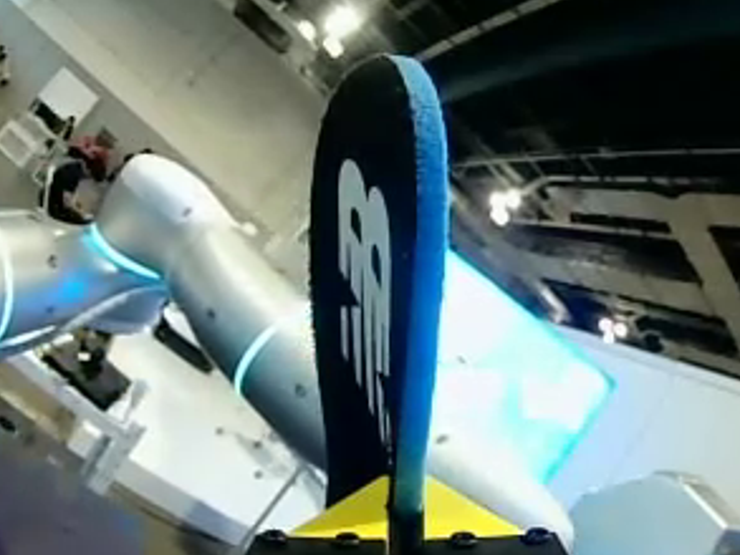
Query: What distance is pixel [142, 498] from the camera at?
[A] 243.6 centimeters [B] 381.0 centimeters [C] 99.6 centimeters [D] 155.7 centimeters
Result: A
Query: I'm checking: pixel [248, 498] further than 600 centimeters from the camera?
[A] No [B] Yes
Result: A
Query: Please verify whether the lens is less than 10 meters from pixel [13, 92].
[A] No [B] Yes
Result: B
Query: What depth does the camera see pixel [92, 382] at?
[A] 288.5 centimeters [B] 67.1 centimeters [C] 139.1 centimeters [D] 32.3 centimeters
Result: C
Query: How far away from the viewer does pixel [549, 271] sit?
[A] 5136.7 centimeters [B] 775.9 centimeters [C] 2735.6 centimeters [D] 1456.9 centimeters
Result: B
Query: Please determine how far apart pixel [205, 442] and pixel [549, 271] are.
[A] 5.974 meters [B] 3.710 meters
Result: A
